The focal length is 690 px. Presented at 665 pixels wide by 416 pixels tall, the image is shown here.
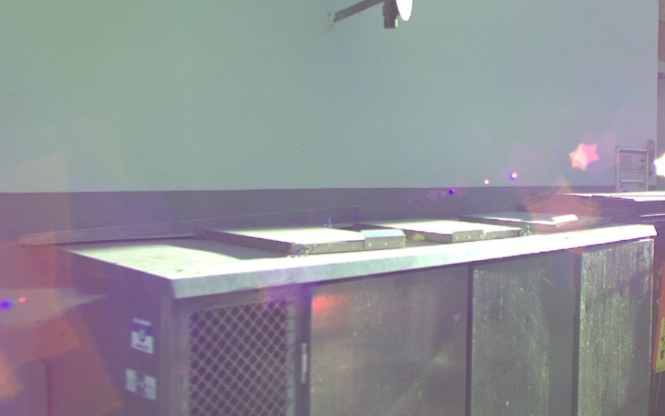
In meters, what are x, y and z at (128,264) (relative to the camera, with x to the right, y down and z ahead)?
(-0.68, 0.18, 2.39)

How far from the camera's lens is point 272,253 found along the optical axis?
2752 millimetres

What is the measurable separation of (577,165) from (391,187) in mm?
1624

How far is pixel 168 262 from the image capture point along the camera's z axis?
247 cm

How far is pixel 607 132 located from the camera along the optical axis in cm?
448

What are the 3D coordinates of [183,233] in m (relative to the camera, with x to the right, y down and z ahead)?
(-0.51, 0.08, 2.43)

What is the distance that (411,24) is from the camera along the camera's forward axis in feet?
10.9

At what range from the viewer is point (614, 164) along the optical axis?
4532mm

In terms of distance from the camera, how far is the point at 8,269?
2.24m

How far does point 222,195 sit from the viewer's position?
8.86ft

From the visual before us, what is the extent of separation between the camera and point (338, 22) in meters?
3.05

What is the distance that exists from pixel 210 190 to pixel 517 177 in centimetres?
194

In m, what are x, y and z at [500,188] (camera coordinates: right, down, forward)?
(0.92, -0.10, 3.75)

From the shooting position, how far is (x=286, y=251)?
2.78m

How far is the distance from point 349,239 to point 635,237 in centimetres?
126
